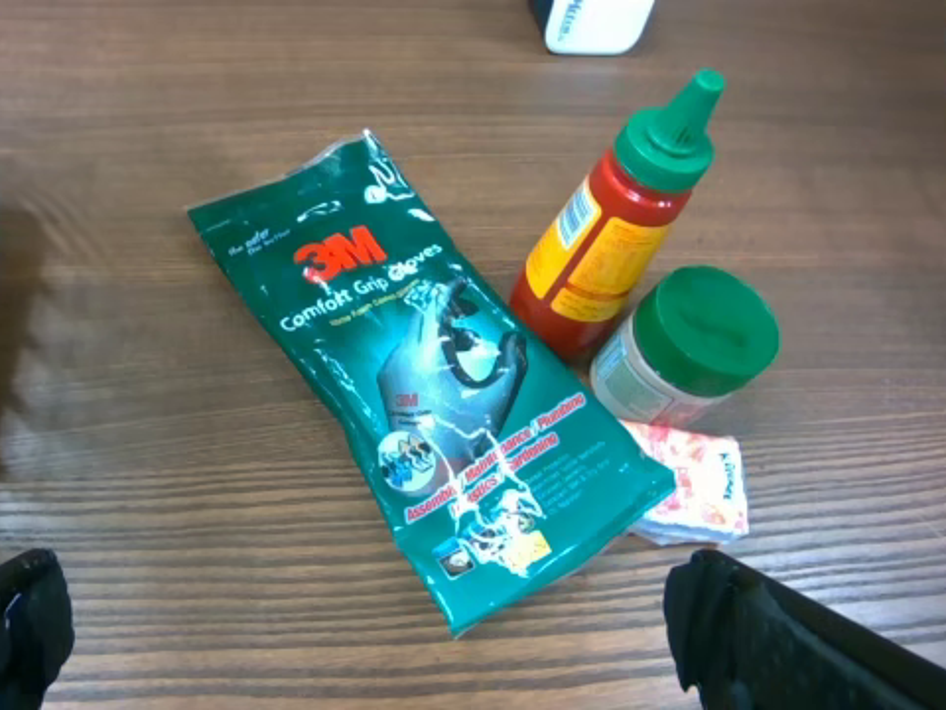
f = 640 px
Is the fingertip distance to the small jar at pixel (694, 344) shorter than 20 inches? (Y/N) Y
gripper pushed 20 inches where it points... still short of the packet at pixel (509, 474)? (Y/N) N
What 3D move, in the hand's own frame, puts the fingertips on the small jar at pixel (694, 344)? right by 6.0 inches, down by 2.3 inches, forward by 8.2 inches
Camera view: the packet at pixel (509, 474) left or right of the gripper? right
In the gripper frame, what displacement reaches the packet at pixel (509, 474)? right by 2.6 inches, down by 4.8 inches, forward by 7.6 inches
